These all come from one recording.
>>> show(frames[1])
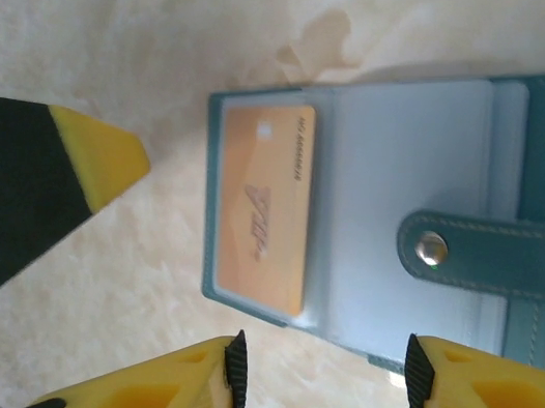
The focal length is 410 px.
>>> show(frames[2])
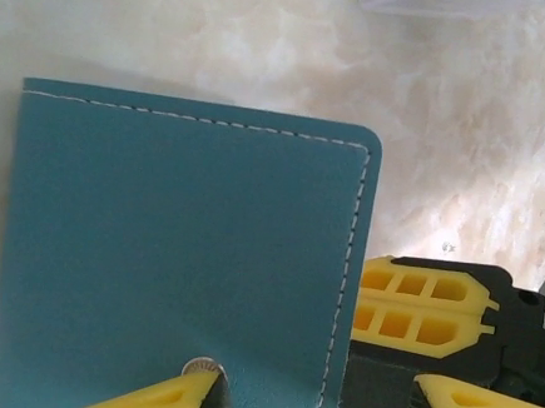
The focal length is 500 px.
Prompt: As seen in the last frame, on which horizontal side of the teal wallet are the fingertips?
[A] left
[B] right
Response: [B] right

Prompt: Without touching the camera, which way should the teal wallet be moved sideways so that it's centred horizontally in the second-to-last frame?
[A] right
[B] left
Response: [B] left

